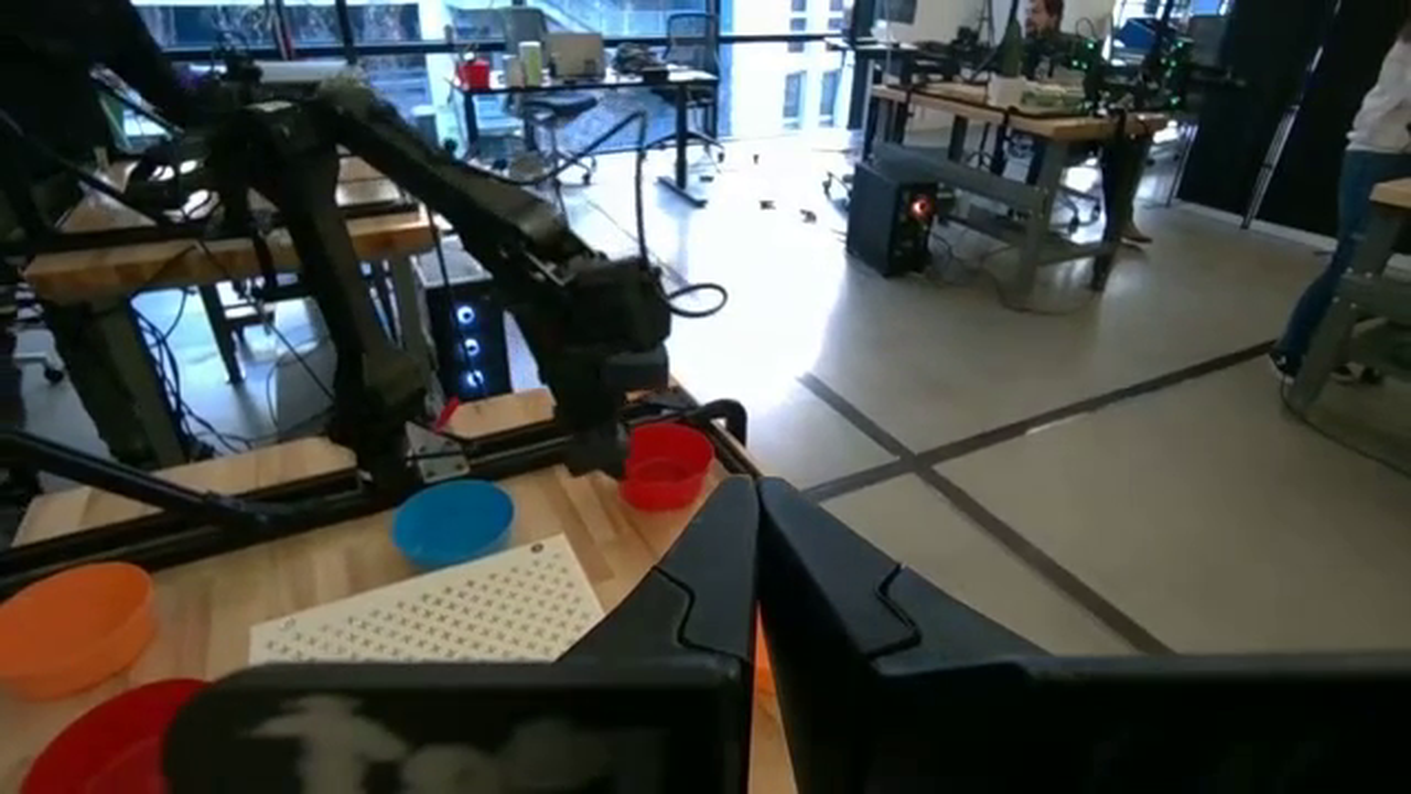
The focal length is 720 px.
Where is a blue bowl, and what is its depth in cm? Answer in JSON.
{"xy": [453, 521], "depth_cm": 75.1}
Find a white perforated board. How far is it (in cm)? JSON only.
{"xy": [508, 607], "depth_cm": 49.3}
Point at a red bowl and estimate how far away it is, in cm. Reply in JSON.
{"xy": [669, 448], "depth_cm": 85.3}
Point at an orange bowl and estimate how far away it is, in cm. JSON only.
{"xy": [80, 618], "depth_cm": 62.0}
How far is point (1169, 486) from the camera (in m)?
2.224
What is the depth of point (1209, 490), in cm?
220.3
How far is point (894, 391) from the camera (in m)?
2.727
